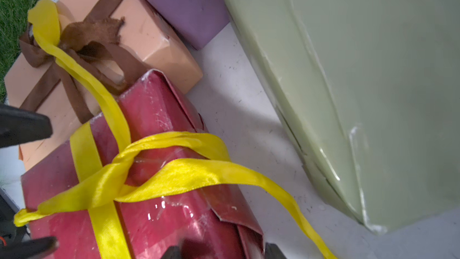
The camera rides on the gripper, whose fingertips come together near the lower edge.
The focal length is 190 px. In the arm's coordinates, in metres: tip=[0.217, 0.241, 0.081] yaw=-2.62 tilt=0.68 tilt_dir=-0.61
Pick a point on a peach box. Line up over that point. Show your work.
Peach box: pixel (153, 40)
Where the gripper would land: (221, 255)
Gap right in the picture ~ -0.049 m
Gap up in the picture ~ 0.123 m
Picture right, in the arm's axes = (cos(yaw), sin(yaw)) = (cos(-2.62), sin(-2.62)) = (-0.867, -0.498)
Picture up, in the arm's axes = (-sin(yaw), cos(yaw)) = (0.498, -0.867)
Move = gap right * picture right + gap up * picture up = -0.049 * (-0.867, -0.498) + 0.123 * (0.498, -0.867) = (0.104, -0.082) m
Goal = tip + move = (0.217, 0.241) + (0.104, -0.082) = (0.321, 0.159) m
Length of the move = sqrt(0.104**2 + (-0.082)**2) = 0.132 m
Already lined up (within 0.02 m)? 0.132 >= 0.02, so no
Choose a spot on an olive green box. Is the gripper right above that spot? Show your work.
Olive green box: pixel (388, 103)
Where the gripper would land: (221, 255)
Gap right in the picture ~ 0.075 m
Gap up in the picture ~ 0.066 m
Picture right, in the arm's axes = (cos(yaw), sin(yaw)) = (cos(-2.62), sin(-2.62)) = (-0.867, -0.498)
Picture up, in the arm's axes = (-sin(yaw), cos(yaw)) = (0.498, -0.867)
Move = gap right * picture right + gap up * picture up = 0.075 * (-0.867, -0.498) + 0.066 * (0.498, -0.867) = (-0.032, -0.095) m
Goal = tip + move = (0.217, 0.241) + (-0.032, -0.095) = (0.185, 0.146) m
Length of the move = sqrt((-0.032)**2 + (-0.095)**2) = 0.100 m
Lined up (within 0.02 m)? 0.100 >= 0.02, so no
